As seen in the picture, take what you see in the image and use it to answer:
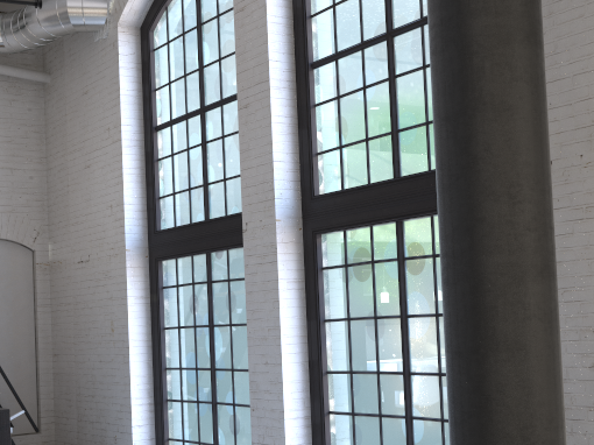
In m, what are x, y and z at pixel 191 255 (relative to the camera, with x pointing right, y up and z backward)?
(-1.04, -0.33, -10.42)

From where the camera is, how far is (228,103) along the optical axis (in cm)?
990

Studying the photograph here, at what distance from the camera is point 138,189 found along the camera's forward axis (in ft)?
36.8

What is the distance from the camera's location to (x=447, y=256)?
4.58 metres

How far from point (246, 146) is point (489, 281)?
4.81 metres

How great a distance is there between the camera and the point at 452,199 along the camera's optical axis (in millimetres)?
4552

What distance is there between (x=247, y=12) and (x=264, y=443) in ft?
12.0

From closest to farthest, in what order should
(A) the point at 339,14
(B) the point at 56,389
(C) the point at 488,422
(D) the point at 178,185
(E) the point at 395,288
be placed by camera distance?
(C) the point at 488,422
(E) the point at 395,288
(A) the point at 339,14
(D) the point at 178,185
(B) the point at 56,389

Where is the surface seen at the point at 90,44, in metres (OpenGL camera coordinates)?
(-2.31, 1.99, -11.95)

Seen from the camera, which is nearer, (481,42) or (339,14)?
(481,42)

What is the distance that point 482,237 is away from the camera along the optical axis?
445 centimetres

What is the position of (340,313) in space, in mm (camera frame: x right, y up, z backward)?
(353, -737, -8304)

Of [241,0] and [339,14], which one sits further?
[241,0]

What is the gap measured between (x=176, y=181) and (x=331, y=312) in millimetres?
3068

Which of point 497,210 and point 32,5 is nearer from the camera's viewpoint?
point 497,210

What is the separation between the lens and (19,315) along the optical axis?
12.8m

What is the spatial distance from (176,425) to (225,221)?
2.38 meters

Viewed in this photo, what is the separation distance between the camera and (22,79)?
43.0 ft

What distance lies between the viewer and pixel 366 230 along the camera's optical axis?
8.03 meters

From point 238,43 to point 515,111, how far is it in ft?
16.3

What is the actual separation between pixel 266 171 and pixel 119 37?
3442mm

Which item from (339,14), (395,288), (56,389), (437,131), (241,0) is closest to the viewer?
(437,131)

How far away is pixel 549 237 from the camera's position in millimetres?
4519
